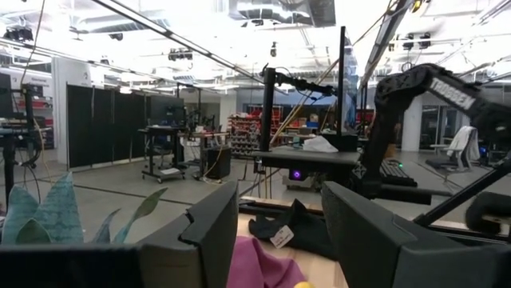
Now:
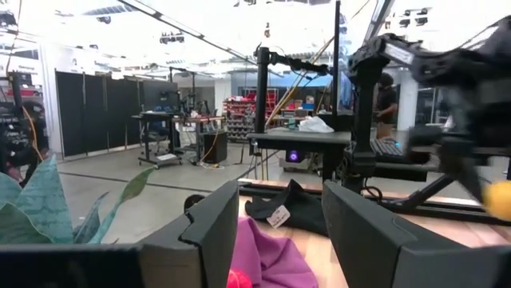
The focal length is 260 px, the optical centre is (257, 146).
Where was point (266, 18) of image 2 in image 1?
[272, 38]
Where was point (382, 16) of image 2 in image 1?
[385, 39]
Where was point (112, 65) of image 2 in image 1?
[121, 79]
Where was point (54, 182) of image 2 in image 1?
[70, 199]
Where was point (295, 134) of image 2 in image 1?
[300, 153]
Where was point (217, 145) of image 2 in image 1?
[221, 160]
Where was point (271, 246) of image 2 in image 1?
[275, 266]
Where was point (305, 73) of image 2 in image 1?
[310, 93]
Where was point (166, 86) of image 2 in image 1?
[173, 101]
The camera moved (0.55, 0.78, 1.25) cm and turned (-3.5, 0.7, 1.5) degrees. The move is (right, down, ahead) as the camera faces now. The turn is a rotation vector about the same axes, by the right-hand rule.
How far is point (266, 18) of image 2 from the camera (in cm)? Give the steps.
In image 1: (272, 38)
Lens distortion: small
With the camera's turn undone = (272, 38) rotated by (3.5, -0.7, -1.5) degrees = (266, 19)
Parallax in y = 19 - 18 = 1 px, too small to triangulate
Estimated depth: about 466.2 cm
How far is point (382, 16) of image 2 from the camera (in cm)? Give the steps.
In image 1: (385, 39)
Lens distortion: small
With the camera's turn undone = (385, 39) rotated by (3.5, -0.7, -1.5) degrees = (381, 17)
Parallax in x = 381 - 382 = -1 px, too small to triangulate
Estimated depth: about 334.4 cm
